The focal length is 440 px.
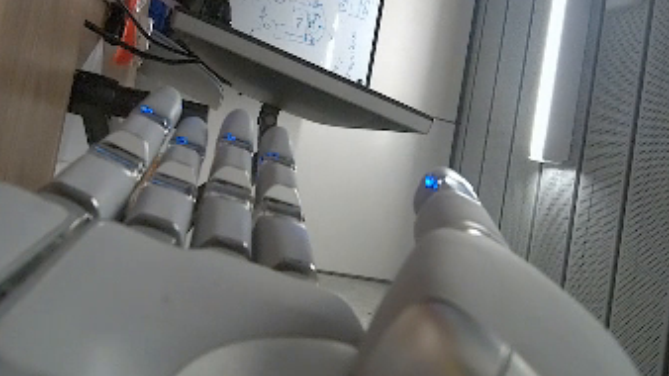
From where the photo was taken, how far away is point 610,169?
1.630m

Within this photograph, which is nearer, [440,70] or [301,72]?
[301,72]

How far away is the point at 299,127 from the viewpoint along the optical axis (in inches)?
90.80

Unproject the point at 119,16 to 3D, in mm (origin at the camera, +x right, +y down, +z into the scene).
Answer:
(-344, -253, 659)

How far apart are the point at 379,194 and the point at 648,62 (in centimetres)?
131.0

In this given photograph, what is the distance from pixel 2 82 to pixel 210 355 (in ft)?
1.012

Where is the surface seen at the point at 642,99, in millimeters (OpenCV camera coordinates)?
(1049, -287, 1549)

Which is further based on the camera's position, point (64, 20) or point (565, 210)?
point (565, 210)

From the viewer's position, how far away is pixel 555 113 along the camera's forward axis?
1.769 m

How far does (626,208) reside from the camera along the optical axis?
1.556 metres

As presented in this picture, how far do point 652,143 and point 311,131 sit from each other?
4.712 ft

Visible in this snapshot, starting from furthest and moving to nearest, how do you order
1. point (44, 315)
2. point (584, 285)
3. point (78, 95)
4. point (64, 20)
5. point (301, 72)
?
point (584, 285), point (301, 72), point (78, 95), point (64, 20), point (44, 315)

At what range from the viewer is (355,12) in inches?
80.54

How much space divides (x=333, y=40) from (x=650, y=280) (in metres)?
1.453

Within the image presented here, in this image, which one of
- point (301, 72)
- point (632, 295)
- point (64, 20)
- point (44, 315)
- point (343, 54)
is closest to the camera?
point (44, 315)

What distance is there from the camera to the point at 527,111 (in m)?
2.031

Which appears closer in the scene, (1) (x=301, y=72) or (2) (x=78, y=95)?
(2) (x=78, y=95)

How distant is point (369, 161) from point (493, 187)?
0.642m

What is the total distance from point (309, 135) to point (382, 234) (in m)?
0.654

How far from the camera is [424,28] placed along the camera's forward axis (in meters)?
2.426

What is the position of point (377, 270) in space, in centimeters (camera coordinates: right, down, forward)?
(22.5, 40.7, 248.7)

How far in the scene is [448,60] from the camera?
97.81 inches

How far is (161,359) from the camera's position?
0.202 feet
